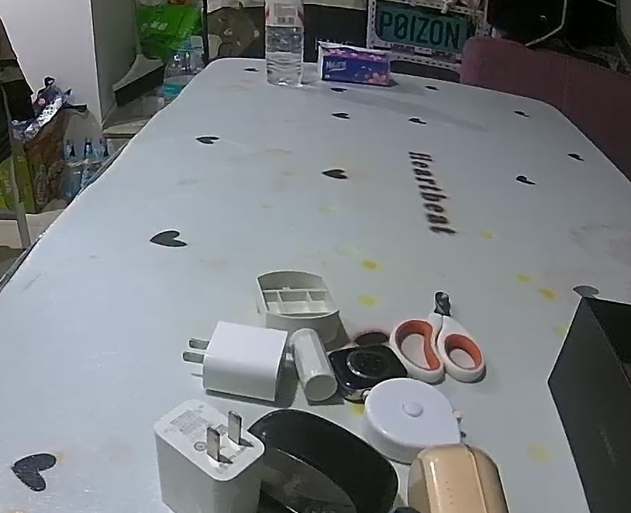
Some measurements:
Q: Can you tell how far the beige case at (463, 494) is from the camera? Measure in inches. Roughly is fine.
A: 9
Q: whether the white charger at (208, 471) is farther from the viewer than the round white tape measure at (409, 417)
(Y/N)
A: N.
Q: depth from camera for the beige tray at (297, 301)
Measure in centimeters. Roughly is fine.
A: 38
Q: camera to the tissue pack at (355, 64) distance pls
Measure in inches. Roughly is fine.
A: 38
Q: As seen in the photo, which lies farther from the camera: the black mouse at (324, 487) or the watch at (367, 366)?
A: watch
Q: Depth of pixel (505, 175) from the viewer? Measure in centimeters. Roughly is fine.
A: 69
